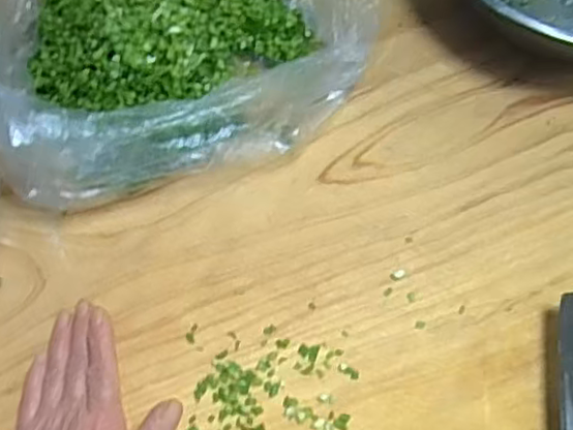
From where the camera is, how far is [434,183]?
0.51m

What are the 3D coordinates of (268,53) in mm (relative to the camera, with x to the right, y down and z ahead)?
(-15, -129, 543)

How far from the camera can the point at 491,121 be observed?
0.54 meters

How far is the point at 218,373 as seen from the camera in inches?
17.22

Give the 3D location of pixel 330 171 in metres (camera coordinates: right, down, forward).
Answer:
(0.033, -0.033, 0.511)

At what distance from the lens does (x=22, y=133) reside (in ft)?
1.32

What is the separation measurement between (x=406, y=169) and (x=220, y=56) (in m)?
0.17

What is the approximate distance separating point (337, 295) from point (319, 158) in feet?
0.36

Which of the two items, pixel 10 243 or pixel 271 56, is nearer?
pixel 10 243

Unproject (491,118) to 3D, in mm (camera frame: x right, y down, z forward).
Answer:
(159, -75, 536)

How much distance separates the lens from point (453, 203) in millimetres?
502

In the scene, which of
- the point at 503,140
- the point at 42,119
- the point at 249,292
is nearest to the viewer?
the point at 42,119

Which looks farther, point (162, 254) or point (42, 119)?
point (162, 254)

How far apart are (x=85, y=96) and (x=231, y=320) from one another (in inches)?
7.61

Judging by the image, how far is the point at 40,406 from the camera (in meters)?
0.41

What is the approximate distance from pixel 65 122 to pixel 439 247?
0.27 metres

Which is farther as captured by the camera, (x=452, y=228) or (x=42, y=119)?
(x=452, y=228)

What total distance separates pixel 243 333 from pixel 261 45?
0.23 m

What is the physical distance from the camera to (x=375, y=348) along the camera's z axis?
448mm

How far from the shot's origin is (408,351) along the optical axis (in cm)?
44.7

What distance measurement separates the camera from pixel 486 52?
0.57 meters

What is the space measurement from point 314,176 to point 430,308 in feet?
0.42

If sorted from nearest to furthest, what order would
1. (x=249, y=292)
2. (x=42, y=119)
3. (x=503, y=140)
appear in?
1. (x=42, y=119)
2. (x=249, y=292)
3. (x=503, y=140)
